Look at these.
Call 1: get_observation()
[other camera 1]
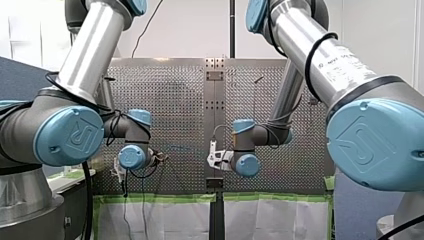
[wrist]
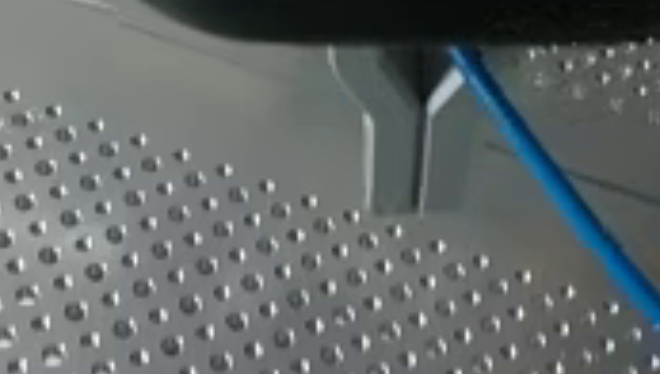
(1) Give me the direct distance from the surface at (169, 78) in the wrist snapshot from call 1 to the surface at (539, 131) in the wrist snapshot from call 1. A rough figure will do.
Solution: 18 cm.
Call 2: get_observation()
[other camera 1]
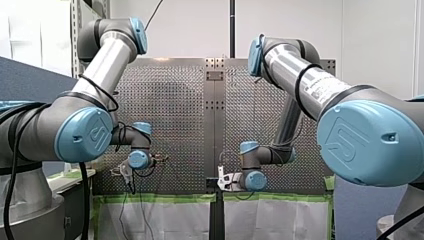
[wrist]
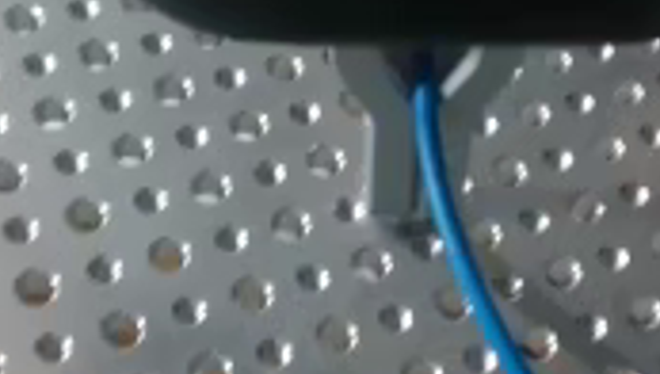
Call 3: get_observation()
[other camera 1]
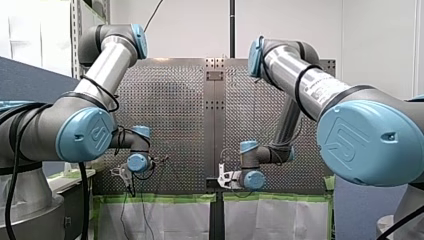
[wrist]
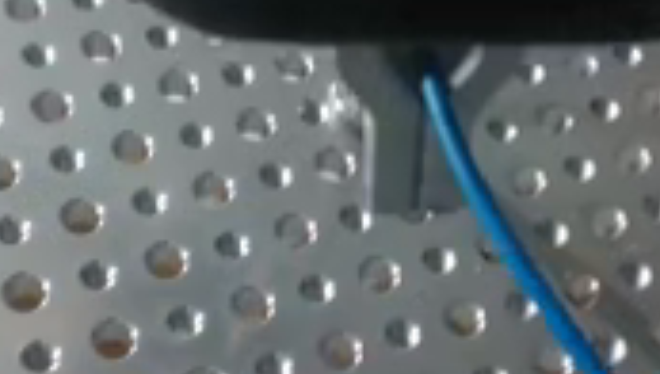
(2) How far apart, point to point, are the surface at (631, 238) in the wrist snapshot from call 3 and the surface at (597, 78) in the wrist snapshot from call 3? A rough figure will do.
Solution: 4 cm.
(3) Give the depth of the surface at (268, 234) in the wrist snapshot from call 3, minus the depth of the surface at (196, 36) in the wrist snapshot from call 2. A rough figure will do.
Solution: -4 cm.
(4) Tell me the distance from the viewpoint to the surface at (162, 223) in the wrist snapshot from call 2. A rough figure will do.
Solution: 25 cm.
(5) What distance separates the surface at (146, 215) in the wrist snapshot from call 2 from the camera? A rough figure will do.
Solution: 26 cm.
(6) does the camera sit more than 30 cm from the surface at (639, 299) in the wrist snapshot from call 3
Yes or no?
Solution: No.
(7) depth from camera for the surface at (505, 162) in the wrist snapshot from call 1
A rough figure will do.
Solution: 55 cm.
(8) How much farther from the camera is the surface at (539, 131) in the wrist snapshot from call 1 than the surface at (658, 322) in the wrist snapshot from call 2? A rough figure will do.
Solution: 30 cm.
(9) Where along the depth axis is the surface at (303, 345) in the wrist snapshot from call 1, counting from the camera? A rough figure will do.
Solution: 47 cm.
